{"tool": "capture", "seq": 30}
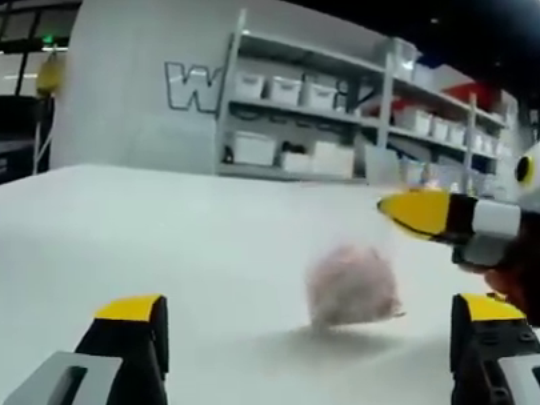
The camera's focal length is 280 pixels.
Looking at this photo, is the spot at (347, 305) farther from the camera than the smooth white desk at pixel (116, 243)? No.
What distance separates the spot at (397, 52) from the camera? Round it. Approximately 2.6m.
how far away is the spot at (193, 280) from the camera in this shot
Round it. Approximately 0.3m.
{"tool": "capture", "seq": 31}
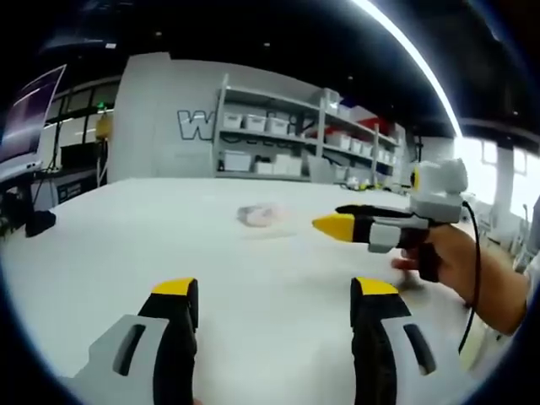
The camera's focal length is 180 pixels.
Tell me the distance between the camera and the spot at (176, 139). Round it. Approximately 2.3m.
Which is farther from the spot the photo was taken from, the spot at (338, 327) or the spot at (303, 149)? The spot at (303, 149).
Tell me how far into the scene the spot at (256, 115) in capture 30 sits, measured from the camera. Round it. Approximately 2.8m.
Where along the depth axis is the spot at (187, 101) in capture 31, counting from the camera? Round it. Approximately 2.2m.
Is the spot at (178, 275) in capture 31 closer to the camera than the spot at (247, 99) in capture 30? Yes.
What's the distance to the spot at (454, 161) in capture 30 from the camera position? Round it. Approximately 3.2m.
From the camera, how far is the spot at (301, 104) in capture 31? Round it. Approximately 2.5m.
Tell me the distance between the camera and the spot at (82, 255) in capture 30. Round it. Approximately 0.3m.
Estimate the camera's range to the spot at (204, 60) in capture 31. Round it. Approximately 2.1m.
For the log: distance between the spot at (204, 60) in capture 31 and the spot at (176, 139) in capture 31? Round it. Approximately 1.5m.
